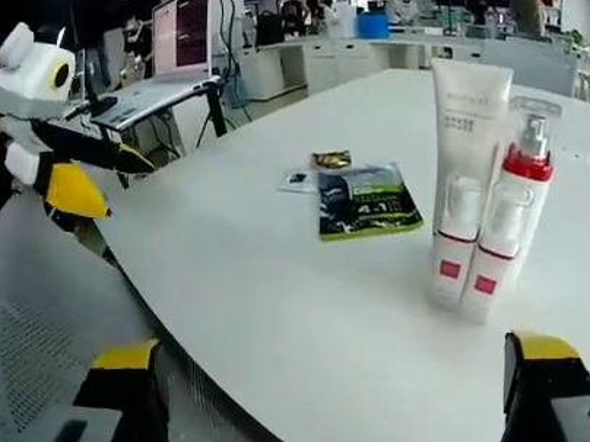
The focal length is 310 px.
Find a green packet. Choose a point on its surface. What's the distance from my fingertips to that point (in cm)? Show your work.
Where the fingertips would meet: at (360, 330), depth ≈ 12.8 cm
Green packet: at (365, 203), depth ≈ 37.7 cm
Forward = object depth − fingertip depth = 37.7 − 12.8 = 24.9 cm
Right of the fingertips ≈ 2.7 cm
Down from the fingertips ≈ -5.8 cm
Total distance = √(forward² + right² + down²) = √(24.9² + 2.7² + (-5.8)²) = 25.7 cm
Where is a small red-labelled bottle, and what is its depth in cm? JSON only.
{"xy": [454, 244], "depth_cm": 19.7}
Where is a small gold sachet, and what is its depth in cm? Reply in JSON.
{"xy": [332, 162], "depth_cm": 48.2}
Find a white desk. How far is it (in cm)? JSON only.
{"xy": [310, 308], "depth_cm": 25.8}
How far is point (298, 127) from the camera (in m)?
0.647
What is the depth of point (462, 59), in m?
2.045
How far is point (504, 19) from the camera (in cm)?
305.3
